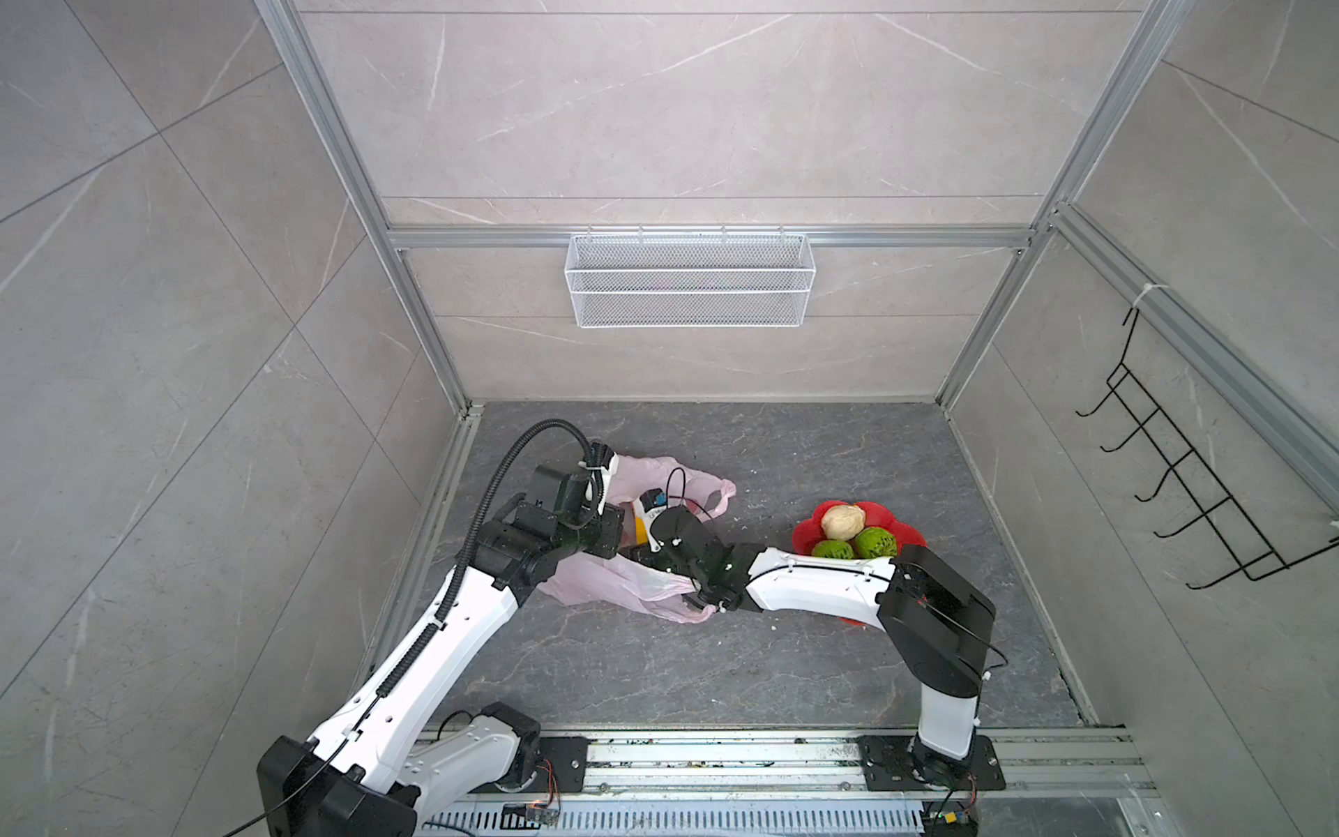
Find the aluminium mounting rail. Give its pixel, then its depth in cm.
(624, 766), 76.2 cm
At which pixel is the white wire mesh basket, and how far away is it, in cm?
(605, 289), 95.5 cm
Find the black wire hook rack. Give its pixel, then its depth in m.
(1258, 558), 0.594 m
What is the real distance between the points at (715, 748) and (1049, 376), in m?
0.88
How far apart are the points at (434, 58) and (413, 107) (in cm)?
8.1
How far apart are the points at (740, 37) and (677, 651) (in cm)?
93.8
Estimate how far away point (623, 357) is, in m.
1.17
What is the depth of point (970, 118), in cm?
80.7
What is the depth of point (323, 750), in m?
0.39
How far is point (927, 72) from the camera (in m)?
0.75
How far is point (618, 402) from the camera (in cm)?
123.3
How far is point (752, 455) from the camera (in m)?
1.14
